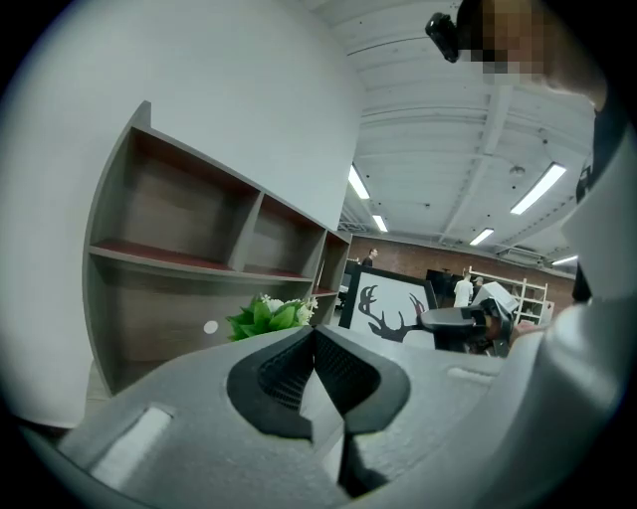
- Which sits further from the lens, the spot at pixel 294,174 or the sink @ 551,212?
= no sink visible
- Depth estimate for the spot at pixel 245,289, please. (in inches)
= 19.2
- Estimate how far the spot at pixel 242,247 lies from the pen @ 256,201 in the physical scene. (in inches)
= no pen visible
- Locate a shelf with one point.
= 179,229
